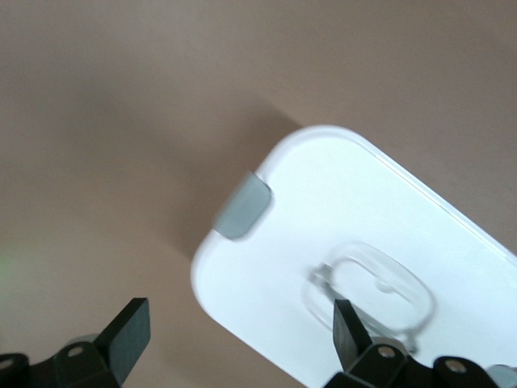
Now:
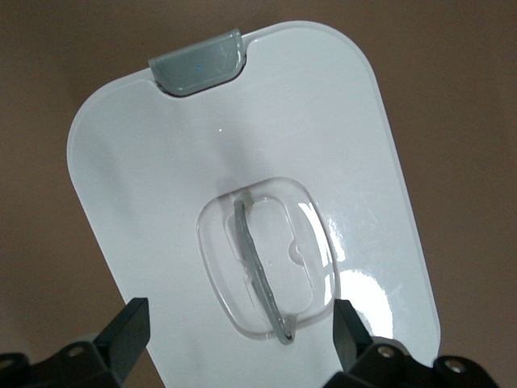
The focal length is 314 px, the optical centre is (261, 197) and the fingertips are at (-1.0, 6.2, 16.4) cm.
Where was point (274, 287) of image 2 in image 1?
[382, 317]
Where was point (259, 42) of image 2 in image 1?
[274, 173]
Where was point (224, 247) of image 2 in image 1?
[330, 308]
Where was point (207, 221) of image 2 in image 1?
[310, 297]
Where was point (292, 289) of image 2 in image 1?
[397, 312]
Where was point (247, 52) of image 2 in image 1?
[269, 184]
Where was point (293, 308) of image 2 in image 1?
[405, 323]
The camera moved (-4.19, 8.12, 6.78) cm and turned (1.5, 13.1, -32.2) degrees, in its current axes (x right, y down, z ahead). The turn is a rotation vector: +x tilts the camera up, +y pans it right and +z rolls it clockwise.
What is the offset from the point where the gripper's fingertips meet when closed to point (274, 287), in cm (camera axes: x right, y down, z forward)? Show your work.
In image 1: (382, 317)
Lens distortion: small
Corrected for the turn = (382, 317) rotated by (-1.5, -13.1, 32.2) degrees = (228, 348)
Shift in y = 348 - 287 = 61 px
Pixels from centre = 348 - 197 = 151 px
Depth = (focal length · move down - pixels from centre · move ahead) / shift = (314 · 8.12 - 151 · 6.78) / 61 = (2549.68 - 1023.78) / 61 = 1525.9 / 61 = 25.0 cm
Right of the camera = (x - centre x) · depth / focal length = (274 - 261) · 25.0 / 314 = 1.0 cm
Down from the camera = (y - centre y) · depth / focal length = (287 - 197) · 25.0 / 314 = 7.2 cm
Offset = (right, down, depth) - fingertips = (1.0, 7.2, 25.0) - (-1.0, 6.2, 16.4) = (2.0, 1.0, 8.6) cm
Would the fingertips close on that exact spot? no
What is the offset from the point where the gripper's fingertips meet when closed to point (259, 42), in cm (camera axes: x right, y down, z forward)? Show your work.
In image 1: (274, 173)
Lens distortion: small
Corrected for the turn = (274, 173) rotated by (-1.5, -13.1, 32.2) degrees = (214, 171)
Shift in y = 171 - 42 = 129 px
Pixels from centre = 171 - 197 = -26 px
Depth = (focal length · move down - pixels from centre · move ahead) / shift = (314 · 8.12 - (-26) · 6.78) / 129 = (2549.68 - (-176.28)) / 129 = 2725.96 / 129 = 21.1 cm
Right of the camera = (x - centre x) · depth / focal length = (259 - 261) · 21.1 / 314 = -0.1 cm
Down from the camera = (y - centre y) · depth / focal length = (42 - 197) · 21.1 / 314 = -10.4 cm
Offset = (right, down, depth) - fingertips = (-0.1, -10.4, 21.1) - (-1.0, 6.2, 16.4) = (0.9, -16.6, 4.7) cm
Would the fingertips close on that exact spot? no
